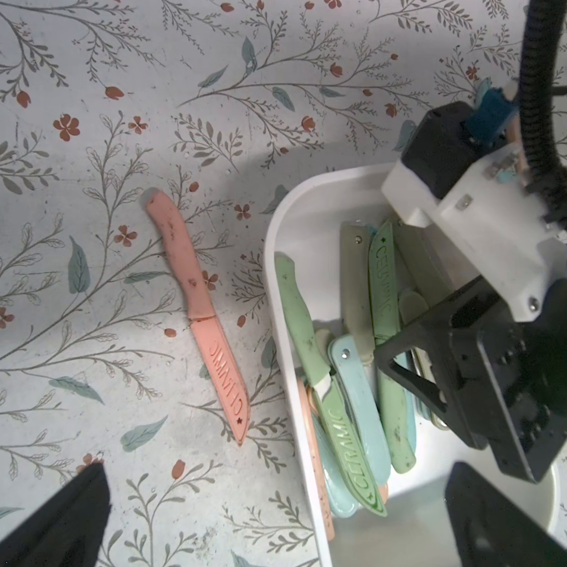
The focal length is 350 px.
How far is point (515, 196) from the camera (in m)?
0.149
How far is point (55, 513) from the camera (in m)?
0.074
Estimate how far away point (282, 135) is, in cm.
27.1
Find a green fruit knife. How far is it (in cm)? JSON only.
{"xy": [384, 286], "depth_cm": 26.0}
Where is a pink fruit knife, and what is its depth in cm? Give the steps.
Pixel: (194, 307)
Edge pixels: (154, 190), (247, 430)
Span in pixels = sqrt((247 - 154)^2 + (430 - 190)^2) = 257 px
Real span: about 16.6 cm
Distance = focal length * real span / span in pixels = 350 * 16.6 / 257 = 22.6 cm
